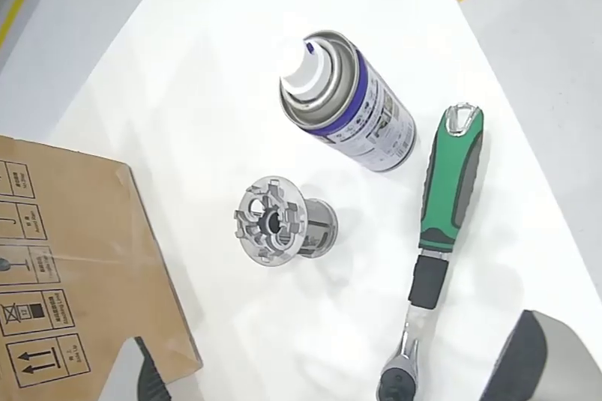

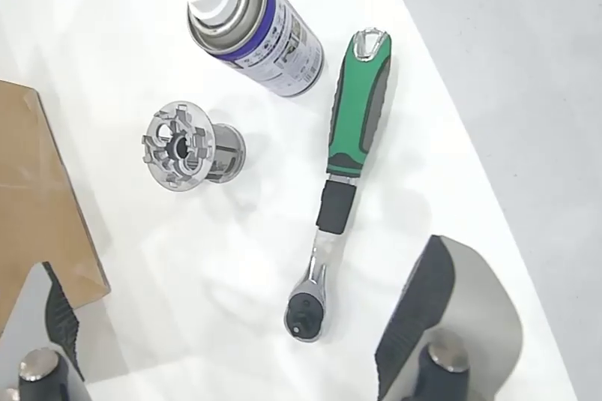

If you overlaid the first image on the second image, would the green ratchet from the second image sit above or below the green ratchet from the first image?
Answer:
above
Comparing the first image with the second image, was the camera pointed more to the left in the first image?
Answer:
yes
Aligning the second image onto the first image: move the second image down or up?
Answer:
down
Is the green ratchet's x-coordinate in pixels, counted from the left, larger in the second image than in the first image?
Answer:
no
